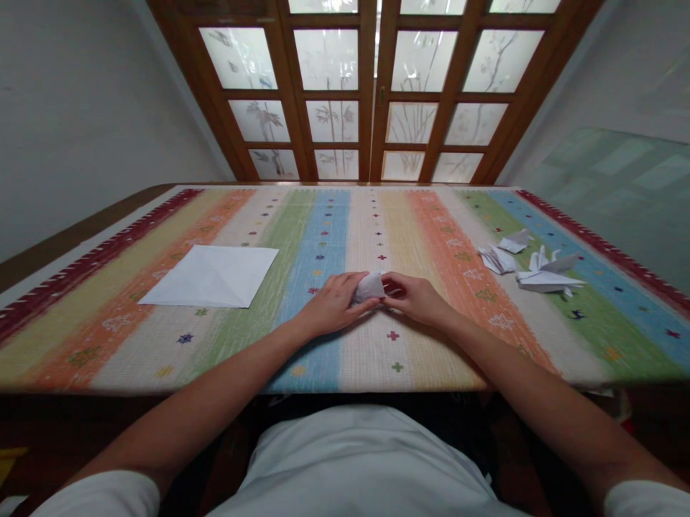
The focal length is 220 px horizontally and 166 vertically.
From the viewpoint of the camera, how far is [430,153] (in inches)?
79.85

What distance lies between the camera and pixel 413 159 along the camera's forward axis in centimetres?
208.1

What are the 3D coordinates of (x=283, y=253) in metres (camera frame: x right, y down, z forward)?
(-0.149, -0.016, 0.556)

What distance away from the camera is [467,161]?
204.3 centimetres

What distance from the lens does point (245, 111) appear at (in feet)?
6.02

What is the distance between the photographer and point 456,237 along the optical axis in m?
0.59

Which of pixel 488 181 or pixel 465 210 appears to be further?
pixel 488 181

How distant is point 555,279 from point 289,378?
53.0 centimetres

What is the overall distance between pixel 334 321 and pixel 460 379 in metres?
0.21

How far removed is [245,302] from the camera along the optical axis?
0.44 metres

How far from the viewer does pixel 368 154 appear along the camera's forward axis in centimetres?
207.4

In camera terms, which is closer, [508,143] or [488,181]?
[508,143]

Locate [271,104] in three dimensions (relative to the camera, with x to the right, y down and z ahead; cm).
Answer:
(-56.6, -158.9, 179.3)

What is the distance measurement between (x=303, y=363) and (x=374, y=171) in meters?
2.33

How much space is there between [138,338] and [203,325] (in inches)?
4.03

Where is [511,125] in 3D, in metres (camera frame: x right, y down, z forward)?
(1.293, -1.375, 1.662)

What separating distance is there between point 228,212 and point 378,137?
1.85 meters

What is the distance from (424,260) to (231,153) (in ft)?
7.74

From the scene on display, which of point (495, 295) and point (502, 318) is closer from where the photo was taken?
point (502, 318)

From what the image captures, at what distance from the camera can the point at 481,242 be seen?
1.855 ft

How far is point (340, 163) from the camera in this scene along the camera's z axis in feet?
7.15

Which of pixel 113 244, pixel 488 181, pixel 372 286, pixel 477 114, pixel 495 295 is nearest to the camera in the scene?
pixel 372 286

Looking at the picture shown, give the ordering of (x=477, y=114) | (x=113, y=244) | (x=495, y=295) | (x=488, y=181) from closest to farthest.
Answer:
(x=495, y=295)
(x=113, y=244)
(x=477, y=114)
(x=488, y=181)
